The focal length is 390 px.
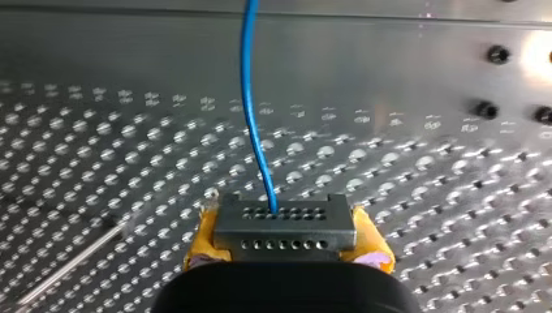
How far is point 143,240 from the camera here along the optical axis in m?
0.311

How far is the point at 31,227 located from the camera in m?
0.335

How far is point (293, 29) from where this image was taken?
0.749 ft

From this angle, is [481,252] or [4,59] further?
[4,59]

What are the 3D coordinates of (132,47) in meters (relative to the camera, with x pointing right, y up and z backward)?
(-0.095, 0.078, -0.256)

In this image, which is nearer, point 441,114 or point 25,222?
point 441,114

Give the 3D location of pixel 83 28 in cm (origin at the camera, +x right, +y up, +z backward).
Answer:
(-12.8, 9.2, -25.9)

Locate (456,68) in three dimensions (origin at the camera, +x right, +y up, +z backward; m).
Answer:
(0.098, 0.054, -0.215)

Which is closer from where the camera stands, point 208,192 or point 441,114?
point 441,114

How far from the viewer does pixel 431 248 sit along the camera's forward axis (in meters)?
0.256

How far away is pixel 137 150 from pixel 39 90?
0.083m

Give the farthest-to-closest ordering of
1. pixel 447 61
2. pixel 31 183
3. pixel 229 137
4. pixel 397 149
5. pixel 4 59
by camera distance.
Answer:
pixel 31 183, pixel 4 59, pixel 229 137, pixel 397 149, pixel 447 61

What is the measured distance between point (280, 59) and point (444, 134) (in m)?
0.106

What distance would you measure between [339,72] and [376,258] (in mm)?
144

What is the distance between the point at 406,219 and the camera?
253 millimetres

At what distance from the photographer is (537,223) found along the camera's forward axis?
234 millimetres

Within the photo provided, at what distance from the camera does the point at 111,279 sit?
0.334 metres

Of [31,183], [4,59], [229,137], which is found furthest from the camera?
[31,183]

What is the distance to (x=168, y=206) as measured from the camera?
29.4cm

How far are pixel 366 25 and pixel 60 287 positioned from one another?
0.335m

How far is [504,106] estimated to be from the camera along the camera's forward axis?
0.709 feet

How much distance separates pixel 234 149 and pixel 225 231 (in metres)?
0.156

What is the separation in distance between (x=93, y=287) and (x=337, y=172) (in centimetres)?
24.1
